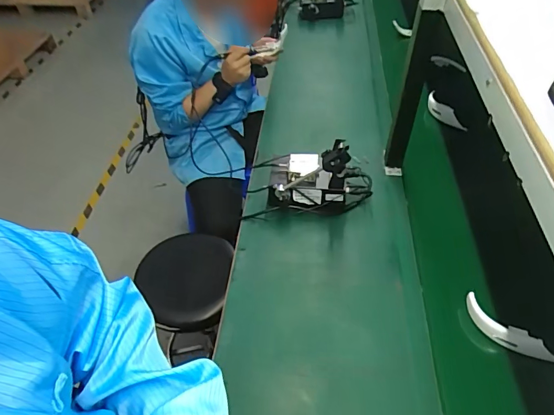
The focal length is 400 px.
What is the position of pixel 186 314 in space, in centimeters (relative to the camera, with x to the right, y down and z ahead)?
(-23.1, 27.2, 103.1)

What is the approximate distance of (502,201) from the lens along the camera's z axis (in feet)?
3.75

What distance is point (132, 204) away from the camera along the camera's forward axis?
2.24 metres

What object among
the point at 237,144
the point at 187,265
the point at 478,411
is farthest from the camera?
the point at 237,144

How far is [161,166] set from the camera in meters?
2.16

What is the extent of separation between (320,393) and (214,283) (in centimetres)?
49.6

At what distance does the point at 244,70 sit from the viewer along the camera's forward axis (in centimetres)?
117.9

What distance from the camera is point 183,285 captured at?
109.2 centimetres

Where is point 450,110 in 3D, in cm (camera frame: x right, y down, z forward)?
(51.4, -28.6, 119.5)

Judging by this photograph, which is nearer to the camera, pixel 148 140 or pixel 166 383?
pixel 166 383

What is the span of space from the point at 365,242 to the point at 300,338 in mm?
276

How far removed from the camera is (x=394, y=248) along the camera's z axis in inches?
35.64

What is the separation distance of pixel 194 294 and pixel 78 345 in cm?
72.4

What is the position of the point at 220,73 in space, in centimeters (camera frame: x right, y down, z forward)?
(-16.9, -39.8, 120.0)

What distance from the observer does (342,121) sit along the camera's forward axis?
140.7 centimetres

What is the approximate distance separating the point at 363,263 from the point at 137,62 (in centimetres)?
85.7

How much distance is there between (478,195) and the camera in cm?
118.8

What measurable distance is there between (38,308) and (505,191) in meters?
1.18

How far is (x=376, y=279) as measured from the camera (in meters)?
0.84

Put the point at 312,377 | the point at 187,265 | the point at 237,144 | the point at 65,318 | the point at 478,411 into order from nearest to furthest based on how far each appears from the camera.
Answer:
the point at 65,318 < the point at 312,377 < the point at 478,411 < the point at 187,265 < the point at 237,144

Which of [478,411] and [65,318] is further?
[478,411]

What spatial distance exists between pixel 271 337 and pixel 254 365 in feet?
0.20

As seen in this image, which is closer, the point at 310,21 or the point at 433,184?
the point at 433,184
